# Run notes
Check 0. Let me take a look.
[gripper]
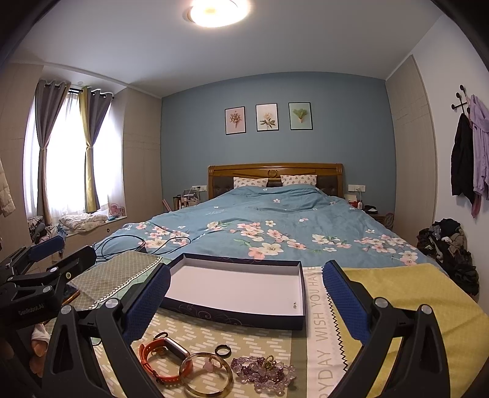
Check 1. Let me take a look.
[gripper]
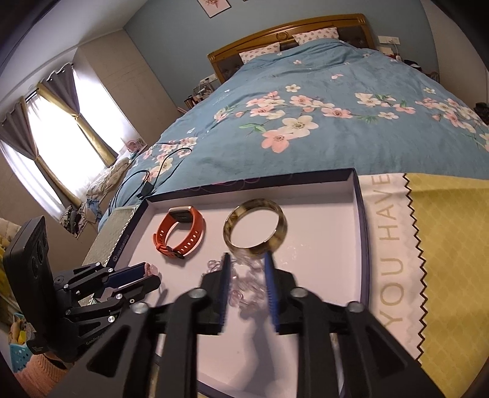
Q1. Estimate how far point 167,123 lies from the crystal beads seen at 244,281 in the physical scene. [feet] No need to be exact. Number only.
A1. 9

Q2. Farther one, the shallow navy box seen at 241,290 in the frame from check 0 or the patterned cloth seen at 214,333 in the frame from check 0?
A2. shallow navy box

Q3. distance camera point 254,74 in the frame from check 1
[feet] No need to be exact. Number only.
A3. 4

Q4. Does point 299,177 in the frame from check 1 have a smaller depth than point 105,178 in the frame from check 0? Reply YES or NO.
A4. YES.

